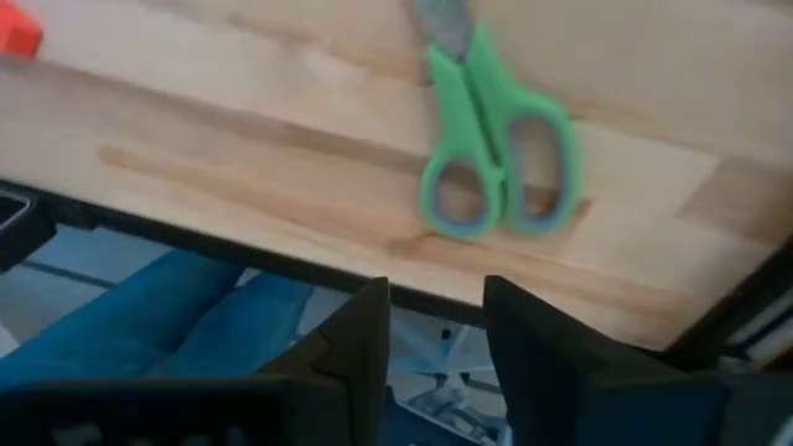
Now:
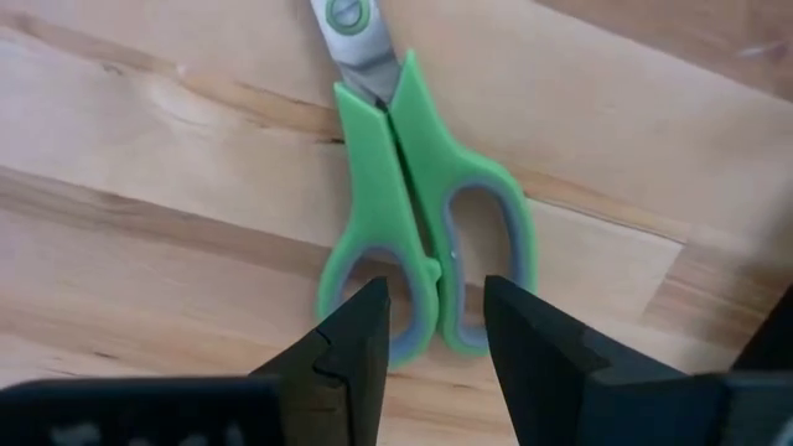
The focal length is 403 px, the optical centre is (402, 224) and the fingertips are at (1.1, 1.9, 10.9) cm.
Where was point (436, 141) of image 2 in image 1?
[501, 84]
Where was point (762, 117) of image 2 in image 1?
out of view
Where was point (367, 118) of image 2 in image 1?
[448, 71]
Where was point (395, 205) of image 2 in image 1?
[470, 131]
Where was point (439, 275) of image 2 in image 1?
[502, 178]
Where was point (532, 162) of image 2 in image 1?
[581, 94]
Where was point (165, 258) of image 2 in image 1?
[324, 162]
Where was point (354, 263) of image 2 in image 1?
[444, 169]
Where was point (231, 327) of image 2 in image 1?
[364, 207]
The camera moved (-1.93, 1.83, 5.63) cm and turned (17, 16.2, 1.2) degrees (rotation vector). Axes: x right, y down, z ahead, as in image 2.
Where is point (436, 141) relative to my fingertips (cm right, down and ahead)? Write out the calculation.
Match in image 1: (501, 84)
Lens distortion: small
With the camera's turn undone = (501, 84) rotated by (-17, -16.2, -1.2) degrees = (381, 211)
Disparity in y = 211 − 141 = 70 px
Pixels from centre = 211 − 224 = -13 px
Depth = (focal length × move down − pixels from centre × move ahead) / disparity = (403 × 1.83 − (-13) × 5.63) / 70 = (737.49 − (-73.19)) / 70 = 810.68 / 70 = 11.6 cm
Right of the camera = (x − centre x) × depth / focal length = (436 − 402) × 11.6 / 403 = 1.0 cm
Down from the camera = (y − centre y) × depth / focal length = (141 − 224) × 11.6 / 403 = -2.4 cm
Offset = (right, down, depth) − fingertips = (1.0, -2.4, 11.6) − (1.1, 1.9, 10.9) = (-0.1, -4.3, 0.7) cm
Would closing now pinch that exact spot? no
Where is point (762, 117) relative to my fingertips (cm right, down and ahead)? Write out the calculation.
Match in image 1: out of view, so can't triangulate
Estimated depth ≈ 13.2 cm
Right of the camera = (x − centre x) × depth / focal length = (762 − 402) × 13.2 / 403 = 11.8 cm
Down from the camera = (y − centre y) × depth / focal length = (117 − 224) × 13.2 / 403 = -3.5 cm
Offset = (right, down, depth) − fingertips = (11.8, -3.5, 13.2) − (1.1, 1.9, 10.9) = (10.7, -5.4, 2.3) cm
Would closing now pinch that exact spot? no
